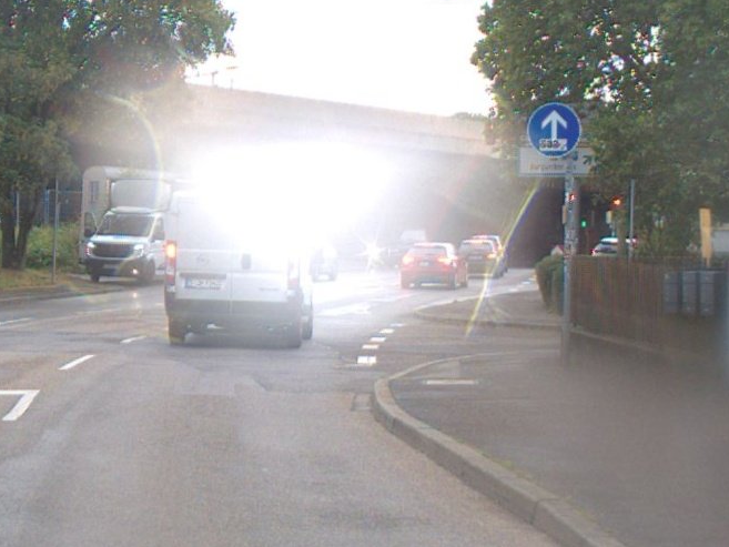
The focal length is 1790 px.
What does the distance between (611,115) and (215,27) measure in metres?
18.9

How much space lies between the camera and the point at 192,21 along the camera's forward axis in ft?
178

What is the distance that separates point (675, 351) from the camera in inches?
715

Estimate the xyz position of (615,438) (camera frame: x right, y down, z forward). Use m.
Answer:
(1.89, 1.19, 13.97)

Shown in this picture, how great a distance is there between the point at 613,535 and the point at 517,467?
2436 millimetres

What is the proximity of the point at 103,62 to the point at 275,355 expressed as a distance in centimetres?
2781

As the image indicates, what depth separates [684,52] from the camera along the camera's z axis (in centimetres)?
3884

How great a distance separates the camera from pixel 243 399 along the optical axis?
59.3 feet

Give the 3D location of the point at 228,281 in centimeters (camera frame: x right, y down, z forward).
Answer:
(-199, 11, 2610)

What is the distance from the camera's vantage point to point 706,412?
1582 cm

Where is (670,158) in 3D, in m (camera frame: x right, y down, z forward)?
(6.38, -2.33, 38.68)

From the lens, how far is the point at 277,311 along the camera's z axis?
1027 inches

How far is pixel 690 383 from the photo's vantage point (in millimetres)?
17153

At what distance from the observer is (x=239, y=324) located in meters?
26.2

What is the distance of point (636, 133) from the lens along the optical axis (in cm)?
3827
